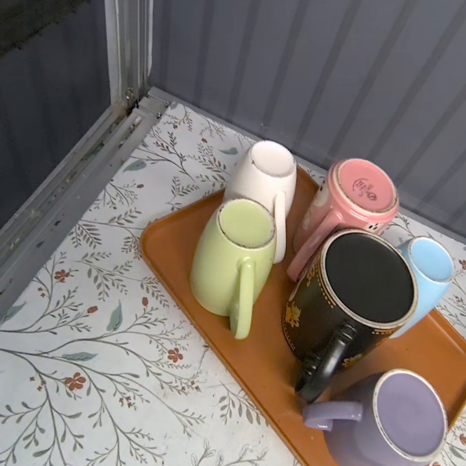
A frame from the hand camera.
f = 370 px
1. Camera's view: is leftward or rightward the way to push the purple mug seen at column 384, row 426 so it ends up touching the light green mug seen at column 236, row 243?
leftward
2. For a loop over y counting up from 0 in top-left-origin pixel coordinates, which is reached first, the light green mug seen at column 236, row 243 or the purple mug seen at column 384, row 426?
the light green mug
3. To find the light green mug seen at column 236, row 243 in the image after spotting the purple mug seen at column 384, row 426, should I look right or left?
left
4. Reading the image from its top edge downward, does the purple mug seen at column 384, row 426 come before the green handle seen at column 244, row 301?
no
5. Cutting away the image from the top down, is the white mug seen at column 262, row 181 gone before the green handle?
yes
